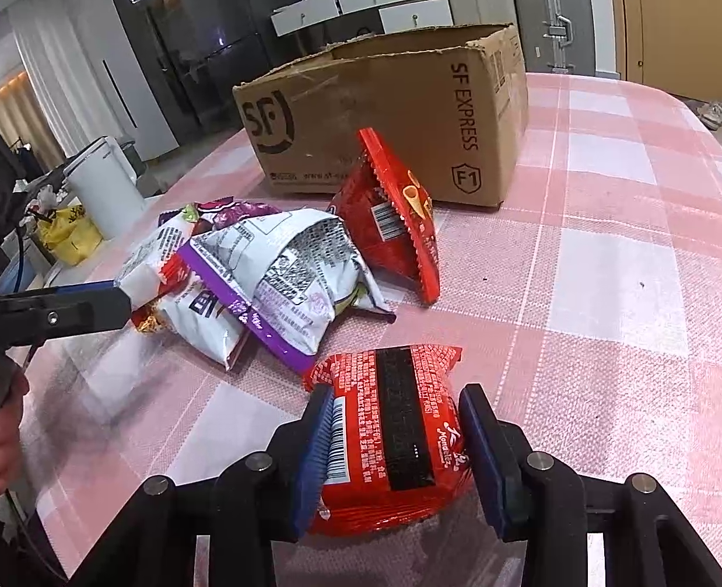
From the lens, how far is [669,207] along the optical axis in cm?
18.4

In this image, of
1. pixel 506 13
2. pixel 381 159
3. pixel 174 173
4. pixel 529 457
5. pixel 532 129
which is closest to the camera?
pixel 529 457

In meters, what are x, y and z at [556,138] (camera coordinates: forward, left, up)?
(0.282, -0.182, 0.151)

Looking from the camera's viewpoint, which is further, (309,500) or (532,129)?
(532,129)

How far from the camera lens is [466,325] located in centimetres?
17.5

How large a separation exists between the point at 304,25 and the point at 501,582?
2.416m

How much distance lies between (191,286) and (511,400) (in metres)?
0.186

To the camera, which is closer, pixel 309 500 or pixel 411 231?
pixel 309 500

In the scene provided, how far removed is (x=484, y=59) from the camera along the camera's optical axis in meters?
0.156

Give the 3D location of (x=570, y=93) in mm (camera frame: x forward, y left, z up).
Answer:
(360, -269, 271)

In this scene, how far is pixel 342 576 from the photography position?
109mm

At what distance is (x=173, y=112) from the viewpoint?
2697 mm

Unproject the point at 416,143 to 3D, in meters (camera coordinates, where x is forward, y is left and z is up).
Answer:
(0.216, -0.034, 0.097)

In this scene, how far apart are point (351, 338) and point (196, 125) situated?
3350 millimetres

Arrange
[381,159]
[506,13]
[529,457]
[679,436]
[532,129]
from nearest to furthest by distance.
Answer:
1. [529,457]
2. [679,436]
3. [381,159]
4. [532,129]
5. [506,13]

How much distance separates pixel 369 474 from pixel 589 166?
284 millimetres

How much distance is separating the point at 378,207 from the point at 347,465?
5.20 inches

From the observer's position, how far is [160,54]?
7.247ft

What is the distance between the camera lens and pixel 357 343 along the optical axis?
0.189 m

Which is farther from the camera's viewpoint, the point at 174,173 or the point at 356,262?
the point at 174,173

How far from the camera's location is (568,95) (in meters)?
0.355

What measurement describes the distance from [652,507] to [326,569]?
0.121 meters

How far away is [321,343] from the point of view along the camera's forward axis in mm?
195
